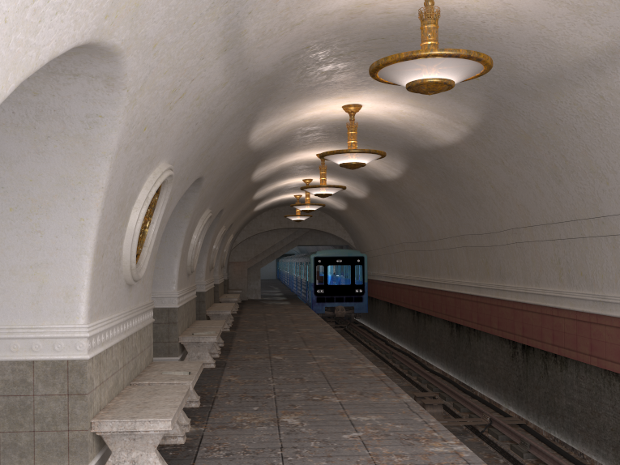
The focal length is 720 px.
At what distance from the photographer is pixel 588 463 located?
9.45 meters

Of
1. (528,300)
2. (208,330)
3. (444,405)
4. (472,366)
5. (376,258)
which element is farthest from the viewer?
(376,258)

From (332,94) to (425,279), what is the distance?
9.48m

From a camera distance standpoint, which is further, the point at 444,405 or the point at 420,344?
the point at 420,344

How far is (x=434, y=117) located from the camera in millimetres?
10738

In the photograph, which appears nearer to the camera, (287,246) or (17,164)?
(17,164)

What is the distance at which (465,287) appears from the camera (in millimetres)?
14957

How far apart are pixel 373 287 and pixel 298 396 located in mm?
18269

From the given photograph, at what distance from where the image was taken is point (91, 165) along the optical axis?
5.00 meters

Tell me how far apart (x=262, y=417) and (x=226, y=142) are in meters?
3.71

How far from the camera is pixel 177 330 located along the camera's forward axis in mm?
11228

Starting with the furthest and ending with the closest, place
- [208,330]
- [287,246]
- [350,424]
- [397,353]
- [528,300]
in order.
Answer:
[287,246]
[397,353]
[208,330]
[528,300]
[350,424]

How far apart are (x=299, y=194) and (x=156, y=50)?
817 inches

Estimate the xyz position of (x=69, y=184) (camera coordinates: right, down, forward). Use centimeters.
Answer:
(-171, -34, 507)

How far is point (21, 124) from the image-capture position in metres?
4.71

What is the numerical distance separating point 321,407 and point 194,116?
142 inches

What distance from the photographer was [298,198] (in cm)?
2530

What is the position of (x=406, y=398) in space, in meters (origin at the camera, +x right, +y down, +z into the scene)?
(1.17, 2.02, 8.67)

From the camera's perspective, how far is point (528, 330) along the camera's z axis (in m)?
11.5

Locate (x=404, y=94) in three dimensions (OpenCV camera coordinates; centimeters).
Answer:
(130, -189, 998)

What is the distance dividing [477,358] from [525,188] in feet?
16.8

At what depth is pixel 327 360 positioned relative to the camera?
12.1 meters

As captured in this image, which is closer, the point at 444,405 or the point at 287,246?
the point at 444,405
